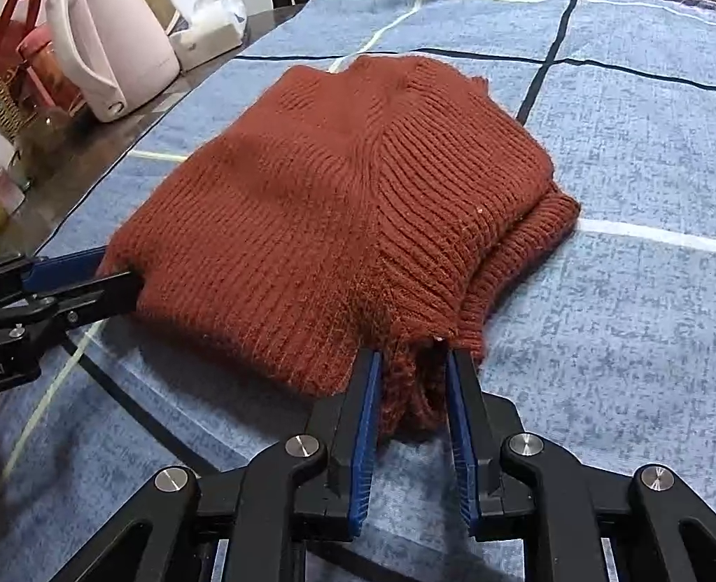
The surface at (90, 291) sits 16.4 centimetres from the camera.
Of the two, the surface at (665, 273) and the surface at (617, 447), the farther is the surface at (665, 273).
Looking through the camera, the surface at (313, 46) is about 37.0 centimetres away.
The range from the camera to the surface at (579, 566) is 4.8 centimetres.
